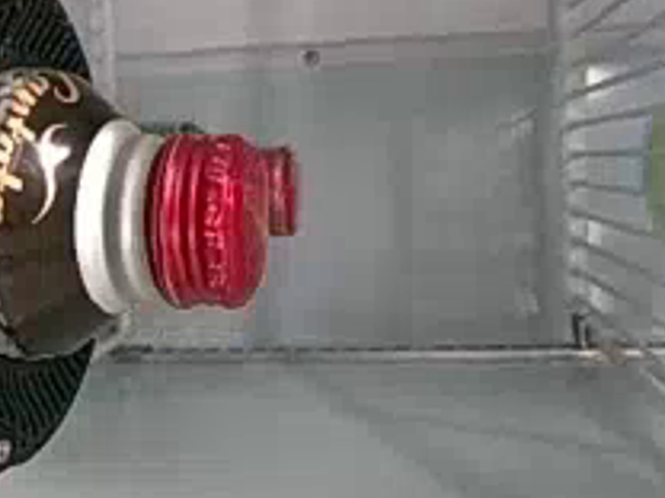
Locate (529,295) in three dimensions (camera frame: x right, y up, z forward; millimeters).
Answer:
(121, -28, 435)

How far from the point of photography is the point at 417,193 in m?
0.437

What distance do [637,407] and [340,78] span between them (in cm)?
25.0

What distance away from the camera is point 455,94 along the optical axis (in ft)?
1.404

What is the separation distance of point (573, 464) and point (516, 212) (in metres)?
0.197

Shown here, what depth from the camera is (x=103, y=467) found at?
27.4 centimetres

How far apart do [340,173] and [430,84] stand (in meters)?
0.079

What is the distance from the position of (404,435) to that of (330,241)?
172 millimetres

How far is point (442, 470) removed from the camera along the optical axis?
0.263m

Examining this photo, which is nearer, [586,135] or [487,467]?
[487,467]

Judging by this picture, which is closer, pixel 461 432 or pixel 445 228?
pixel 461 432

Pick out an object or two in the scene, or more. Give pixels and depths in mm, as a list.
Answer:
- dark-labelled bottle (36, 212): 136 mm

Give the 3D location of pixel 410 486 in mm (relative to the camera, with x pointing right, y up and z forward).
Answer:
(28, -84, 252)

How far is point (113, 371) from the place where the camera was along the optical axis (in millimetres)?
406

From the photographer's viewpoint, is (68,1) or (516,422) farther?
(68,1)

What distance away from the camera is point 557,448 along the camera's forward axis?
0.279 metres

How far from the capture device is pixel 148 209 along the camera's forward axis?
5.78 inches

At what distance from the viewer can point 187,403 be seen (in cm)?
35.0
